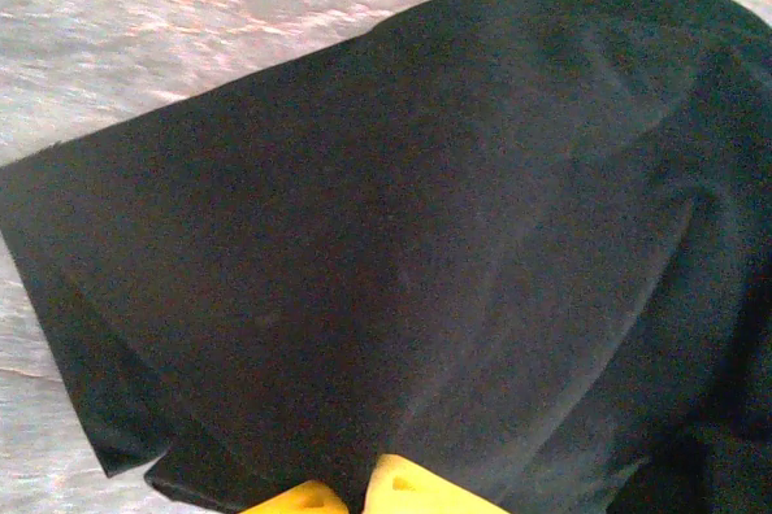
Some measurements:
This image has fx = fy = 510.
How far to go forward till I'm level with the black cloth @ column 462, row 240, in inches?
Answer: about 5.3 in
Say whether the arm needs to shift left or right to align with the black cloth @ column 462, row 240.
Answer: right
